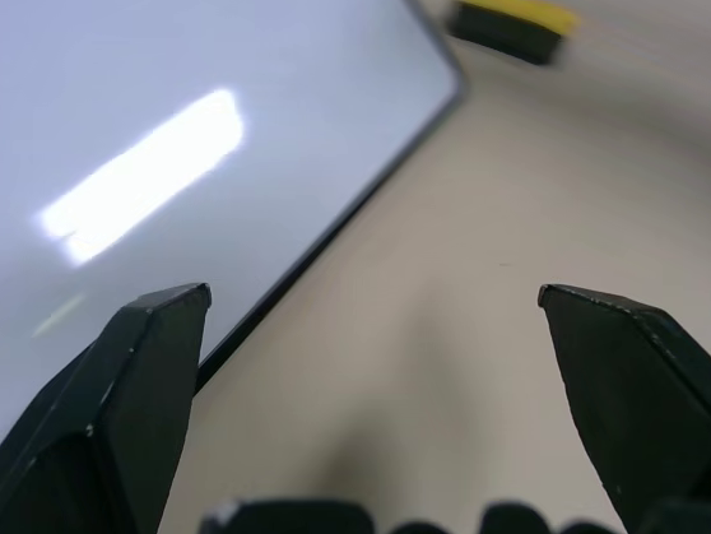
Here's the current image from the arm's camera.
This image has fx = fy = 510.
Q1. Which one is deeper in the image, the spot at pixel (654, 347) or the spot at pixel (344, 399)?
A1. the spot at pixel (344, 399)

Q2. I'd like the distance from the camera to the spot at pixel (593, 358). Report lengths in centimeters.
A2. approximately 8.6 cm

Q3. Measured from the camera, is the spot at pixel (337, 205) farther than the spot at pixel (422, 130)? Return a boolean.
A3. false

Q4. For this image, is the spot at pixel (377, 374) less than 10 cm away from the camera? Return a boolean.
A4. false

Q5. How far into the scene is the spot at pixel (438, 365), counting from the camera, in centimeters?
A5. approximately 15.2 cm

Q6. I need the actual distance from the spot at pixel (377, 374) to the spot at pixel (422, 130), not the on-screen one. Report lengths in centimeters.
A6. approximately 10.6 cm

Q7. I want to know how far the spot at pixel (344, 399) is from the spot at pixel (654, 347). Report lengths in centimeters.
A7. approximately 8.8 cm

